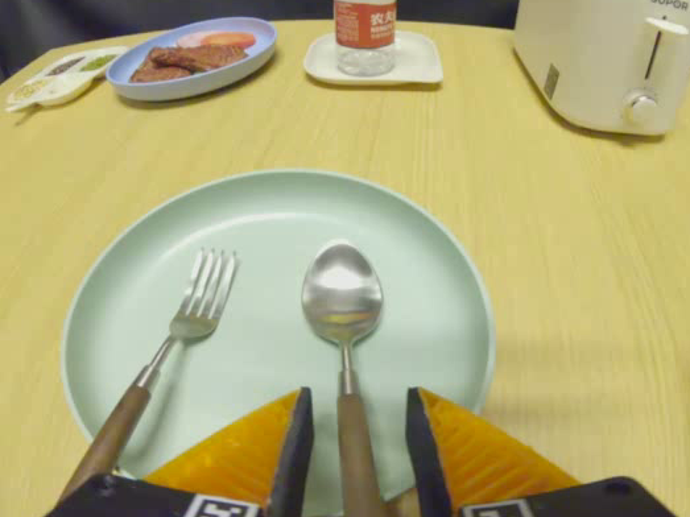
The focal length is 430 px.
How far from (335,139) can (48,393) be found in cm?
28.6

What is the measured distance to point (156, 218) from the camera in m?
0.227

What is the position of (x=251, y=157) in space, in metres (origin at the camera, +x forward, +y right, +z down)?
(0.307, -0.071, -0.086)

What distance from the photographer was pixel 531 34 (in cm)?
34.8

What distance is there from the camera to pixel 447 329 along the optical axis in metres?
0.192

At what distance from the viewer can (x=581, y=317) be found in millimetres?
199

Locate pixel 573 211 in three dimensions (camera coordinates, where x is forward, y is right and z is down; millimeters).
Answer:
(250, 150, -32)

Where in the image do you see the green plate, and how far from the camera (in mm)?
(425, 282), 210 mm

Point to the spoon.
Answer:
(346, 388)

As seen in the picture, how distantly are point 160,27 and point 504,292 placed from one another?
799 mm

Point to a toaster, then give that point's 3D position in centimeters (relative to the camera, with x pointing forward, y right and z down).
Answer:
[610, 38], at (23.0, 19.9, -18.4)

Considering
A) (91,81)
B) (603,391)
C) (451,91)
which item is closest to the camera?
(603,391)

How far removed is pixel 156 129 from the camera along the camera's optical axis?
0.345m

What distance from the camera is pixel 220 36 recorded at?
0.453m

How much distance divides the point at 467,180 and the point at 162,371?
23.1 cm

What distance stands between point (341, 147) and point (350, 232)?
0.106 metres

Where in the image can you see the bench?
(570, 256)

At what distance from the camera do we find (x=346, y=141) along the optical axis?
0.315m

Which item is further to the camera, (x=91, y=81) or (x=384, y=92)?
(x=91, y=81)

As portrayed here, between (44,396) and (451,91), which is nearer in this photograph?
(44,396)

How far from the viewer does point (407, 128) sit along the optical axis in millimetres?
322

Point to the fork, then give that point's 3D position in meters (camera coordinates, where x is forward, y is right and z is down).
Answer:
(122, 420), at (0.143, -0.090, 0.078)
